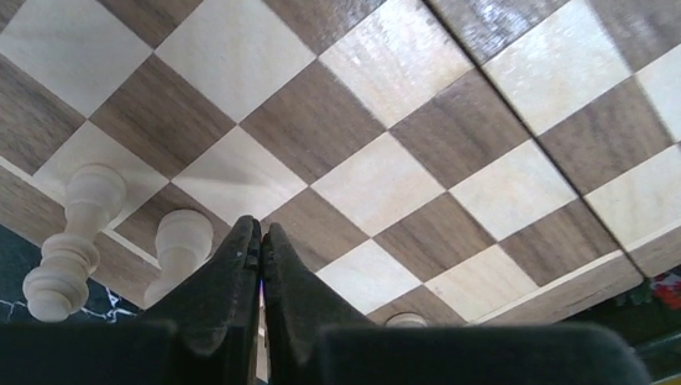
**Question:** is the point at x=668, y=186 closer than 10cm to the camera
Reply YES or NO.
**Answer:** NO.

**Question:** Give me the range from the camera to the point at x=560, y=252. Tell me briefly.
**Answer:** It's 19.3cm away.

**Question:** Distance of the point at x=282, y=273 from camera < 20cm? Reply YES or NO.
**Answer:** YES.

